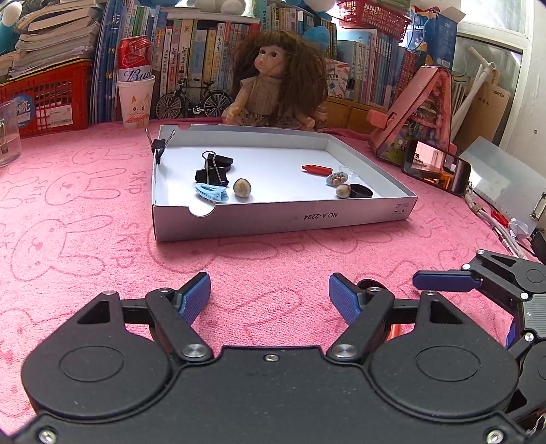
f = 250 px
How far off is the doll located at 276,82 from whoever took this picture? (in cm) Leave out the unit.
44.7
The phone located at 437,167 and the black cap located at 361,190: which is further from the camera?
phone
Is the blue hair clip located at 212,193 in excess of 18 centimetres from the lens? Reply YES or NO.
YES
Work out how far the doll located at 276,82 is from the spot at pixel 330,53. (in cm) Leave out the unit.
26.3
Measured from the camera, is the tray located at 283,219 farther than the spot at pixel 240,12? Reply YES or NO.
NO
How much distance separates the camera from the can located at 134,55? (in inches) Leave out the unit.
13.2
